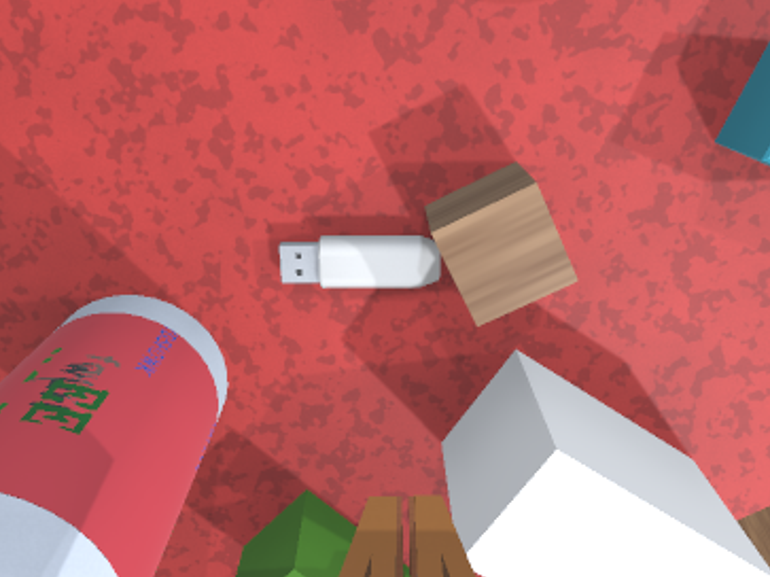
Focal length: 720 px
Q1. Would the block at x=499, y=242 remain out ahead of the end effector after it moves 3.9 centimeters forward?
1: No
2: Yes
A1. 2

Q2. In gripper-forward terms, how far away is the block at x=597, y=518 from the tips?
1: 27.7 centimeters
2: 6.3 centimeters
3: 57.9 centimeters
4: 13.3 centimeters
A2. 2

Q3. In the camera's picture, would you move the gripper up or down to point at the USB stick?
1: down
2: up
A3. 2

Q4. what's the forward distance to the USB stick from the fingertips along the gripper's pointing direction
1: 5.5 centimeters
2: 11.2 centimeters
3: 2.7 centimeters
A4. 2

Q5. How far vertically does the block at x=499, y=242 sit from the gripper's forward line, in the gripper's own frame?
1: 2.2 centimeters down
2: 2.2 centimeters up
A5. 2

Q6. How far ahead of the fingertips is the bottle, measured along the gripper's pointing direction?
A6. 1.6 centimeters

